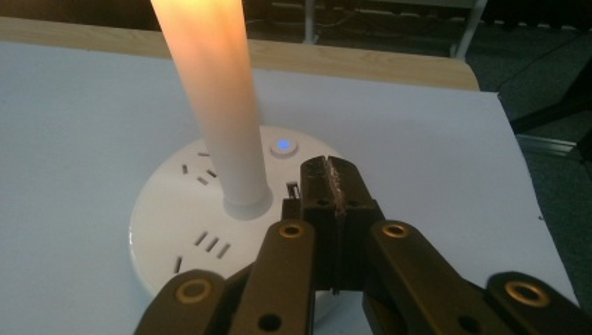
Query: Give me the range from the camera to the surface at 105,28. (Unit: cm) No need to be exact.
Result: 39
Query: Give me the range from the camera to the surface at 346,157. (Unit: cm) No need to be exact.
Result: 21
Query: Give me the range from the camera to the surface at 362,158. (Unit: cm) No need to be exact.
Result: 21
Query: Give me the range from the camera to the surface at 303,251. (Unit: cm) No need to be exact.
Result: 7
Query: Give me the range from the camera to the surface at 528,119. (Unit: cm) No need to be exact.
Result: 100
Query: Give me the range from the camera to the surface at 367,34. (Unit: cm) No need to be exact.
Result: 163
